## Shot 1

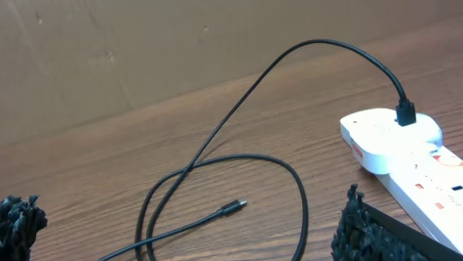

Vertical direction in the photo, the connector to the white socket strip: down.
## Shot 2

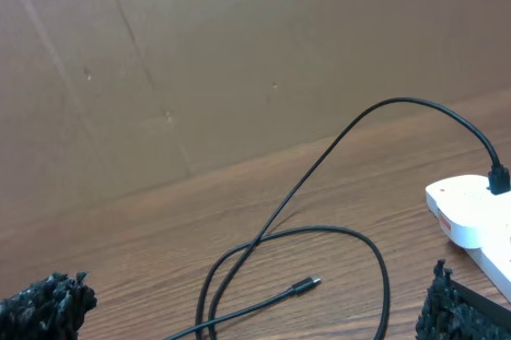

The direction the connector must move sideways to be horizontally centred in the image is left.
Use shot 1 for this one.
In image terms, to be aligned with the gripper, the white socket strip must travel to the left.
